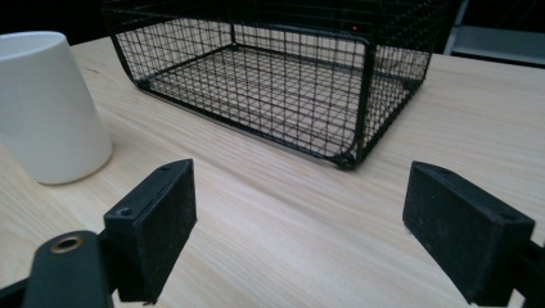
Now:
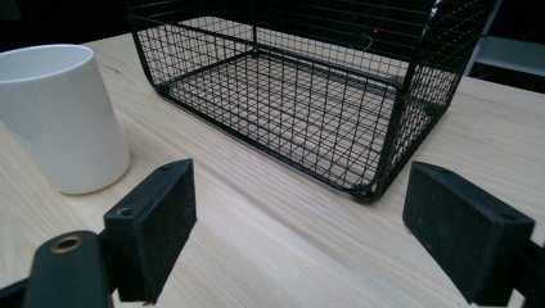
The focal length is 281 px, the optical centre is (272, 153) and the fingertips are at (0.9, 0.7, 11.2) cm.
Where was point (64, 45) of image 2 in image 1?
[32, 33]
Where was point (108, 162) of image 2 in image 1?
[89, 149]
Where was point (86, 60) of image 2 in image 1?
[57, 43]
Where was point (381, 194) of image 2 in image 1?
[362, 159]
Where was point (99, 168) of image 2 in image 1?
[80, 155]
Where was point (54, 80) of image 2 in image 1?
[22, 62]
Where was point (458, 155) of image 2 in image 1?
[435, 123]
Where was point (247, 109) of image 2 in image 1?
[228, 96]
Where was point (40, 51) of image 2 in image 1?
[6, 41]
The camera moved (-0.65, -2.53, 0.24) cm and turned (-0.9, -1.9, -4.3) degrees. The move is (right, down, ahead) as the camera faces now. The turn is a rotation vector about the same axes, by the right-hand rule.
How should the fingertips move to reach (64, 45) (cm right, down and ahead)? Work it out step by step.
Same point in image 1: (32, 33)
Lens distortion: small
With the camera's turn undone = (32, 33) rotated by (0.9, 1.9, 4.3) degrees = (56, 14)
Parallax in y = 14 - 45 = -31 px
Pixels from centre = 14 - 153 = -139 px
Depth = (focal length × move down - pixels from centre × move ahead) / parallax = (281 × (-2.53) - (-139) × 0.24) / (-31) = (-710.93 - (-33.36)) / (-31) = -677.57 / (-31) = 21.9 cm
Right of the camera ≈ -16.4 cm
Down from the camera ≈ -8.6 cm
From the fingertips = (right, down, depth) - fingertips = (-16.4, -8.6, 21.9) - (0.9, 0.7, 11.2) = (-17.3, -9.3, 10.7) cm
Would closing now pinch that exact spot? no
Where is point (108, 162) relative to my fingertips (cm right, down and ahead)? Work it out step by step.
Same point in image 1: (89, 149)
Lens distortion: small
With the camera's turn undone = (89, 149) rotated by (0.9, 1.9, 4.3) degrees = (103, 132)
Parallax in y = 132 - 162 = -30 px
Pixels from centre = 132 - 153 = -21 px
Depth = (focal length × move down - pixels from centre × move ahead) / parallax = (281 × (-2.53) - (-21) × 0.24) / (-30) = (-710.93 - (-5.04)) / (-30) = -705.89 / (-30) = 23.5 cm
Right of the camera = (x - centre x) × depth / focal length = (108 - 272) × 23.5 / 281 = -13.7 cm
Down from the camera = (y - centre y) × depth / focal length = (162 - 153) × 23.5 / 281 = 0.8 cm
From the fingertips = (right, down, depth) - fingertips = (-13.7, 0.8, 23.5) - (0.9, 0.7, 11.2) = (-14.6, 0.1, 12.3) cm
Would closing now pinch that exact spot? no
